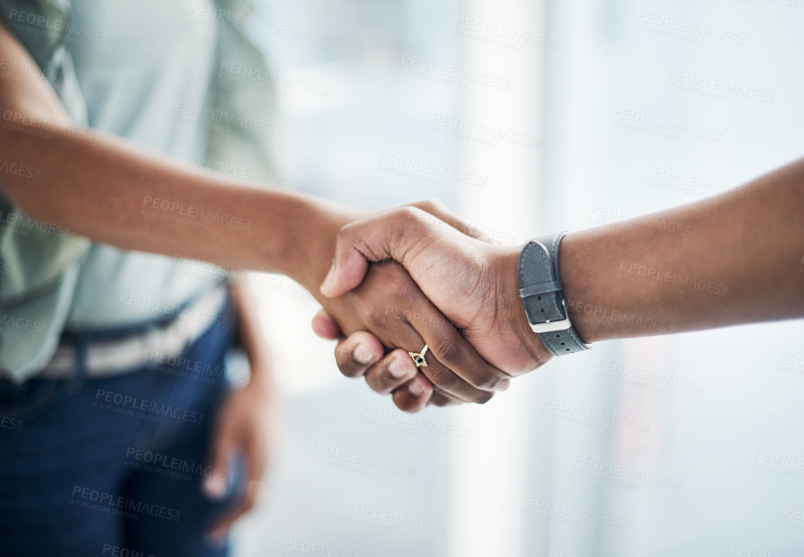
<question>How far into the scene is the wristwatch at 547,295, counting from the camera?</question>
<answer>around 34.6 cm</answer>
<question>Quick one: how much further out is the spot at 73,401 than the spot at 658,224?</question>
<answer>around 5.1 cm</answer>
<question>Camera distance of the spot at 171,296?</question>
<answer>around 42.3 cm</answer>
<question>Tell me how far into the scene the spot at 669,56 sits, measured from the camera.</question>
<answer>around 50.1 cm</answer>
<question>Can you estimate how far the spot at 73,401 is from the wristwatch at 547,295?</question>
<answer>around 27.1 cm</answer>
